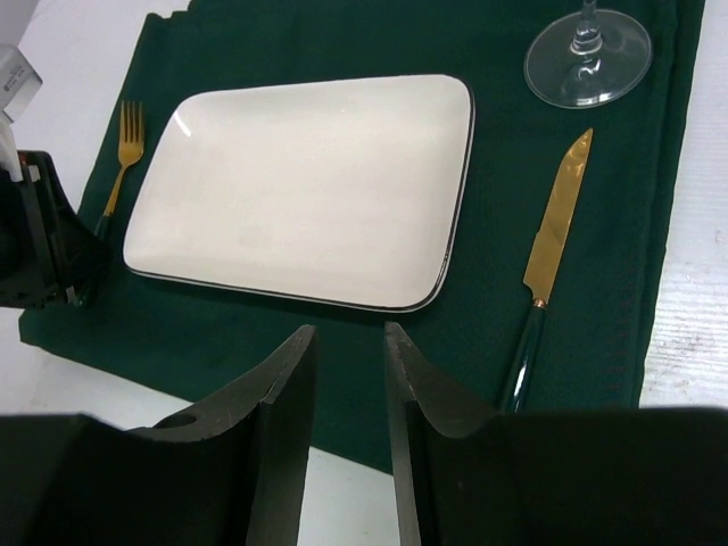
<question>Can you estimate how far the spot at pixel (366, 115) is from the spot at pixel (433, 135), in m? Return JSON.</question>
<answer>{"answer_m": 0.054}</answer>
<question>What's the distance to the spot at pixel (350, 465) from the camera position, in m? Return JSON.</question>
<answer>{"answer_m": 0.265}</answer>
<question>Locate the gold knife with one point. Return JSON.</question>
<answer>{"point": [557, 228]}</answer>
